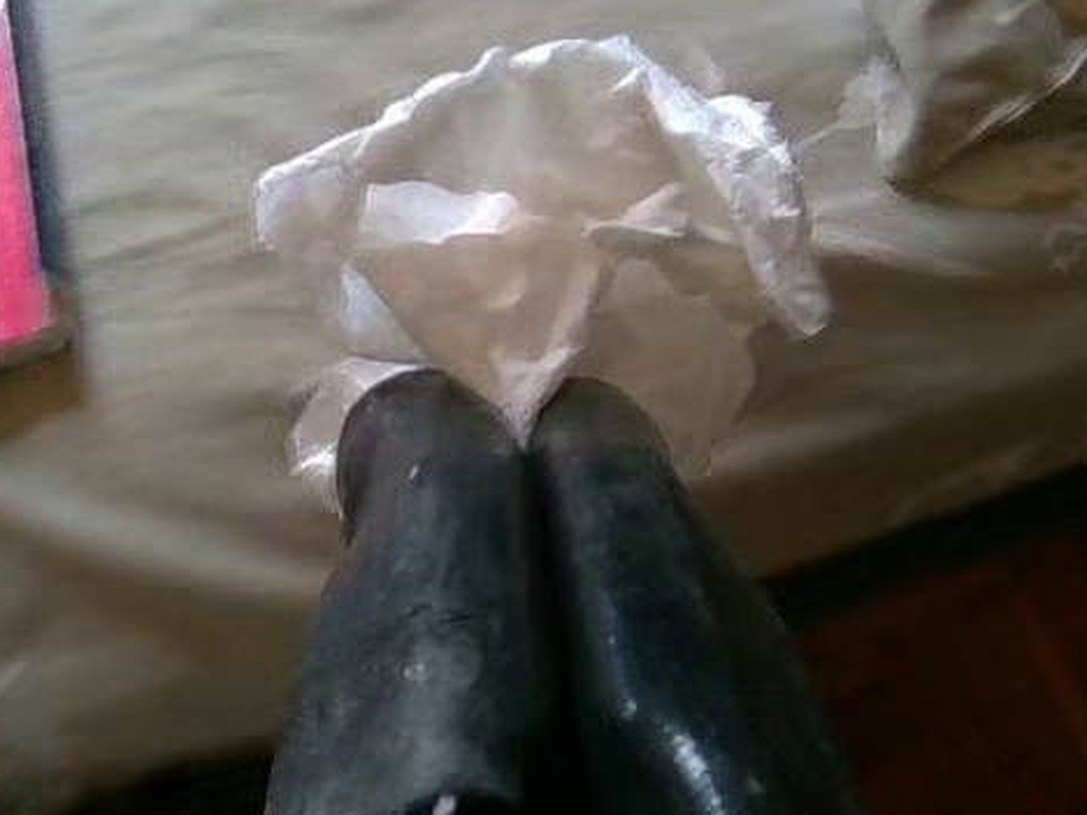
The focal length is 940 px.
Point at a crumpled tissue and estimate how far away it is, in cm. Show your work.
Location: (560, 240)
Endpoints: (316, 272), (810, 250)
Size in the image = sqrt((810 - 316)^2 + (272 - 250)^2) = 494 px
True size ≈ 5.3 cm
Depth = focal length * true size / size in the image = 940 * 5.3 / 494 = 10.1 cm
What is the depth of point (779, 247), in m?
0.098
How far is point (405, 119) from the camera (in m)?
0.102
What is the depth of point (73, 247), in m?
0.251
